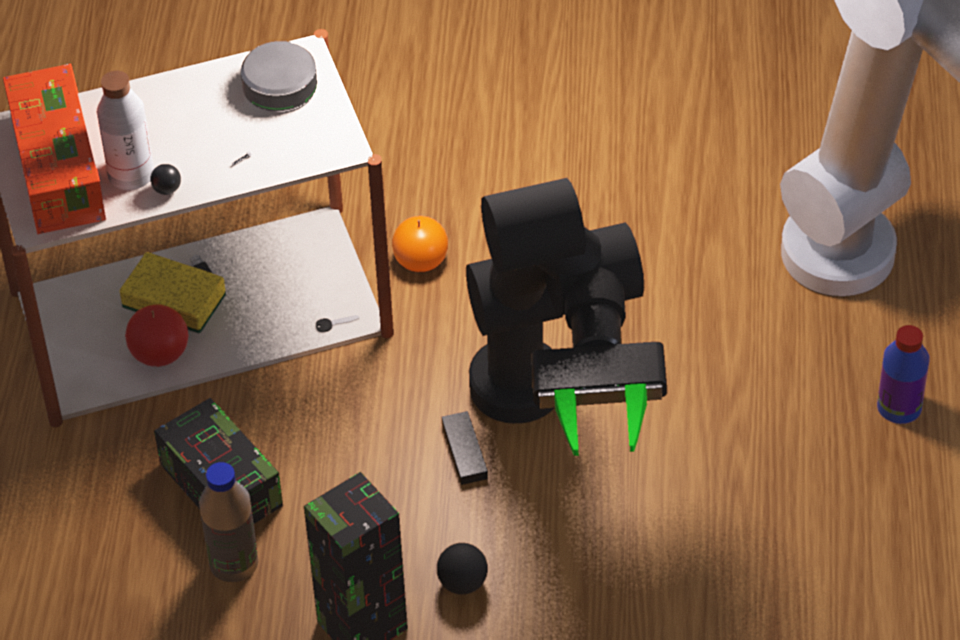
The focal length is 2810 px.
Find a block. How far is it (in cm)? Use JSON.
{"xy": [464, 448], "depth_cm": 319.5}
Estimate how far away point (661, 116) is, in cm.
355.0
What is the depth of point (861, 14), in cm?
299.6
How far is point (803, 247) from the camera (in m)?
3.355
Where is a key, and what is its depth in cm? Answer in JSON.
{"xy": [329, 323], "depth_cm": 332.6}
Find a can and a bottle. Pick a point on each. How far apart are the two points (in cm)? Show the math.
Can: at (279, 76), depth ≈ 313.9 cm
Bottle: at (124, 133), depth ≈ 301.2 cm
Offset in the image plane ≈ 17.3 cm
Depth offset = 313.9 − 301.2 = 12.7 cm
Total distance = √(offset in the image plane² + depth offset²) = √(17.3² + 12.7²) = 21.5 cm
